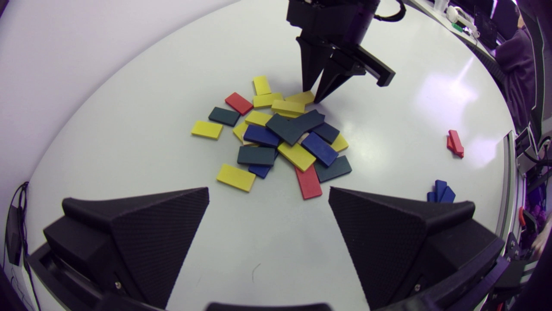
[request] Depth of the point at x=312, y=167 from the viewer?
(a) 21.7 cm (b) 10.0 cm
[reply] a
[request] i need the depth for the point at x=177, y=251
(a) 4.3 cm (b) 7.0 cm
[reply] b
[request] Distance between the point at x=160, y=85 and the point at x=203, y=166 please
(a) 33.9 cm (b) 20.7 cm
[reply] b
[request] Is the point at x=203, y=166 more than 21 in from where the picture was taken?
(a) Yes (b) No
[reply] b
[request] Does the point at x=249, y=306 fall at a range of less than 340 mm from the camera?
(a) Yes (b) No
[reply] a
